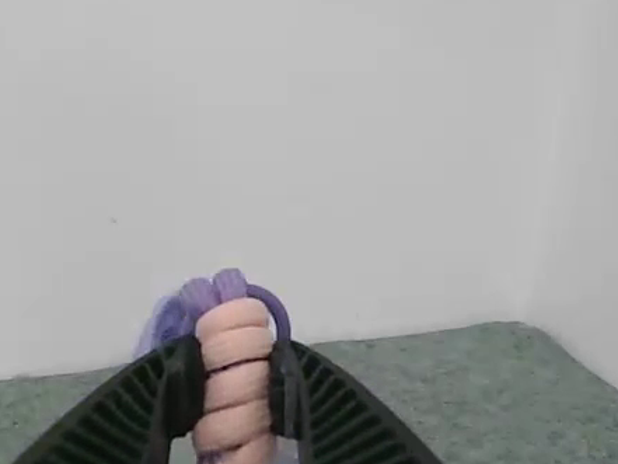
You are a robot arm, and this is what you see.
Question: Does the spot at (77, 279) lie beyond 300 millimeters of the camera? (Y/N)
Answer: Y

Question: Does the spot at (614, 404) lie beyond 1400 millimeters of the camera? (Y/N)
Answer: N

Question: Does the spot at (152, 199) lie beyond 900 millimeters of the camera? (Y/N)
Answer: N

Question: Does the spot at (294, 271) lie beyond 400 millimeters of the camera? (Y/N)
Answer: Y

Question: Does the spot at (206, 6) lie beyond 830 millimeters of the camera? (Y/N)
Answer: N

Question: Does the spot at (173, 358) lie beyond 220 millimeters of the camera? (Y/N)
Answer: N

